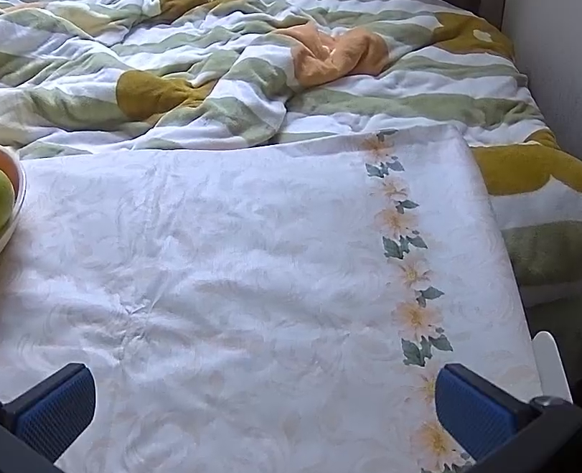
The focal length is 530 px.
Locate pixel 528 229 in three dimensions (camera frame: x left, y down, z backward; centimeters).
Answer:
(-28.6, -0.9, -60.1)

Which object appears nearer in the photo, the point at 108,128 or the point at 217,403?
the point at 217,403

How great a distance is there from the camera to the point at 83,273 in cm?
39.2

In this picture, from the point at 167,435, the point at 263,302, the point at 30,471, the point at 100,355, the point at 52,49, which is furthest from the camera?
the point at 52,49

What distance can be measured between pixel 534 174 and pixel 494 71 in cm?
41.7

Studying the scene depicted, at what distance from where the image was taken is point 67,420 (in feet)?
0.351

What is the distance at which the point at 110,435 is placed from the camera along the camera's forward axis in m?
0.304

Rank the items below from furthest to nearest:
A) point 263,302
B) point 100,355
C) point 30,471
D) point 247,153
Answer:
point 247,153, point 263,302, point 100,355, point 30,471

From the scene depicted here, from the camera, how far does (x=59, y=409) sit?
0.104m

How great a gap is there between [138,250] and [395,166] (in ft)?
0.806

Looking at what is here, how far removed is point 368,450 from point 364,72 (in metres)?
0.802

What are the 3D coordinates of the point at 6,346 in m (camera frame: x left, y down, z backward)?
(0.204, 0.079, -0.341)

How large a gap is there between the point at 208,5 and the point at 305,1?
0.744 ft

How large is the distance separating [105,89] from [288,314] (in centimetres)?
61.9

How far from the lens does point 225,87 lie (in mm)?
808

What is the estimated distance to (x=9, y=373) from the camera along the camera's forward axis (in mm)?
327

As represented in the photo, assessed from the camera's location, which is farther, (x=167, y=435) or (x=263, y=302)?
(x=263, y=302)

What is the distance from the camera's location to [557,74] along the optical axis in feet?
3.490

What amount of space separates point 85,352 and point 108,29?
0.925 metres

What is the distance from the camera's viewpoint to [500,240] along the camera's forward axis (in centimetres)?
41.3

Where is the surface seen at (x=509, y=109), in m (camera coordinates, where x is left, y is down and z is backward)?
(-0.392, -0.226, -0.882)

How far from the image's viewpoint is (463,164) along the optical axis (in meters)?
0.478

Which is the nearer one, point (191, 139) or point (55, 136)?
point (191, 139)
